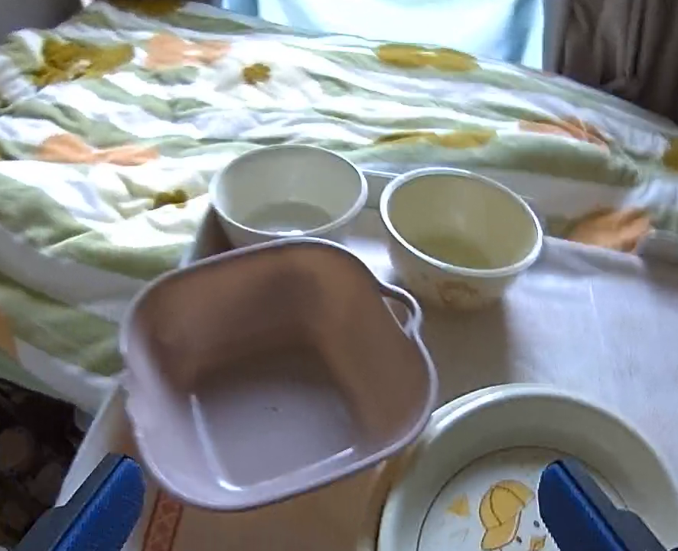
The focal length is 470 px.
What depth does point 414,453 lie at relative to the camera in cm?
21.8

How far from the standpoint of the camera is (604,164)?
73.8 centimetres

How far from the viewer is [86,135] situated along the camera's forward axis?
0.817 meters

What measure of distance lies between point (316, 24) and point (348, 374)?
151.2cm

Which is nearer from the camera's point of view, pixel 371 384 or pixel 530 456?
pixel 530 456

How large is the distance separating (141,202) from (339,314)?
481 mm

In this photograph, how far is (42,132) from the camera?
0.778 meters

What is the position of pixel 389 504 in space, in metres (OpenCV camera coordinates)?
(0.023, 0.104, 0.197)

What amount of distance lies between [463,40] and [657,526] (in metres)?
1.578

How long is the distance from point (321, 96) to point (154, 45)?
1.771 ft

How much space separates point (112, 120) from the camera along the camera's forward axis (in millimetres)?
860

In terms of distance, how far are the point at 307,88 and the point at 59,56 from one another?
26.21 inches

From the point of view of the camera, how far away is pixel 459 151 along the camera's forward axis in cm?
71.3

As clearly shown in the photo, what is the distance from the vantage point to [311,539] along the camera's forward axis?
0.221 metres

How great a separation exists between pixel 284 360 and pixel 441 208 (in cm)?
17.2

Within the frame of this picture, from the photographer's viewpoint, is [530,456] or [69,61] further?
[69,61]

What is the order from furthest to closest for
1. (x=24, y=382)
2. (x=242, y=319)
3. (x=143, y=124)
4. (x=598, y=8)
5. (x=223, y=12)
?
(x=223, y=12) > (x=598, y=8) > (x=143, y=124) > (x=24, y=382) > (x=242, y=319)

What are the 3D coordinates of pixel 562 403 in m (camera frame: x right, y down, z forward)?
(0.125, 0.069, 0.236)

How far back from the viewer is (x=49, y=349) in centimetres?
53.5

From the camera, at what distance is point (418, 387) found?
0.223 metres

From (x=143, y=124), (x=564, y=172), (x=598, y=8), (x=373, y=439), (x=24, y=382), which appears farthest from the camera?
(x=598, y=8)

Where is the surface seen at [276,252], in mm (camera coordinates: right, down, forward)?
(-38, -14, 286)

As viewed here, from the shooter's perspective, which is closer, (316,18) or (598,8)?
(598,8)
